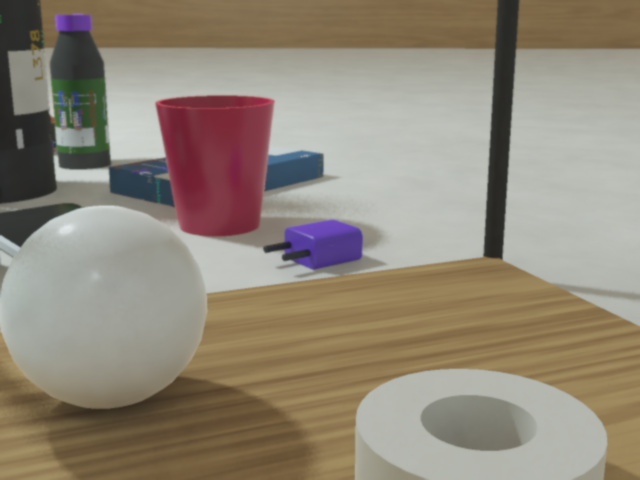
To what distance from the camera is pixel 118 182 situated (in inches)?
25.12

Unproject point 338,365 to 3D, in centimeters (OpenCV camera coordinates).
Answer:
(0.7, 4.7, 30.9)

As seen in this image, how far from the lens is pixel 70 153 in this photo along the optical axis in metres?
0.734

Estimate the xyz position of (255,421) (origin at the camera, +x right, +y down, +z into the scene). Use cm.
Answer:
(-2.1, 5.9, 26.8)

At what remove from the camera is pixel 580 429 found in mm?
224

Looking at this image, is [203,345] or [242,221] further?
[242,221]

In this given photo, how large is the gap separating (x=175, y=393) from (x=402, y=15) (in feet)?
8.348

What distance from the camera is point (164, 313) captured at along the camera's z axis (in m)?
0.252

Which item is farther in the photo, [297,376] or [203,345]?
[203,345]

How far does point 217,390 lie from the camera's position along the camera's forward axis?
0.949 feet

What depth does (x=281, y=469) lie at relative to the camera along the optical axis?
9.46 inches

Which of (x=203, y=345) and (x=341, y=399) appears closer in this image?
(x=341, y=399)

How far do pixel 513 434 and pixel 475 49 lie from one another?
255.2 cm

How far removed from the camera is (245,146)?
20.08 inches

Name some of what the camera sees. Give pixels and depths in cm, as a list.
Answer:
- cup (216, 160): 50.6 cm
- charger (320, 244): 45.5 cm

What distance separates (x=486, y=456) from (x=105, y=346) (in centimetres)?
11.4

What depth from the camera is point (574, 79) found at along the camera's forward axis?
1614mm

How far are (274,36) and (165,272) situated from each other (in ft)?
8.406
